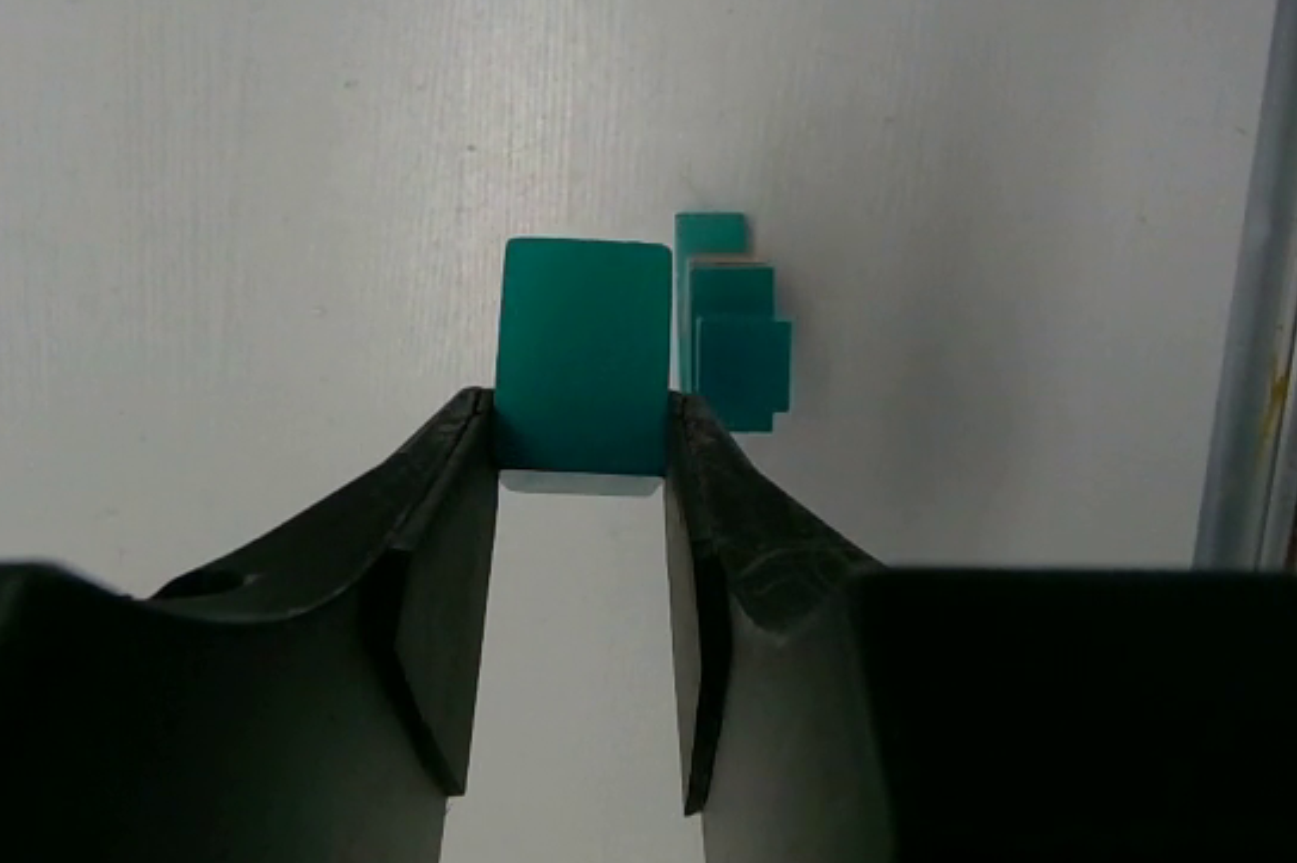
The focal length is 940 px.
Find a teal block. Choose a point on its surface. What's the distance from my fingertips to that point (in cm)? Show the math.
Where the fingertips would meet: pixel (582, 414), depth ≈ 14.9 cm
Teal block: pixel (582, 334), depth ≈ 14.2 cm
Forward = object depth − fingertip depth = 14.2 − 14.9 = -0.7 cm
Right of the fingertips ≈ 0.0 cm
Down from the fingertips ≈ -1.3 cm
Total distance = √(forward² + right² + down²) = √((-0.7)² + 0.0² + (-1.3)²) = 1.5 cm
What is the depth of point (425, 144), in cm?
36.4
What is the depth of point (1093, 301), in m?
0.353
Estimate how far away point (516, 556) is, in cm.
8.4
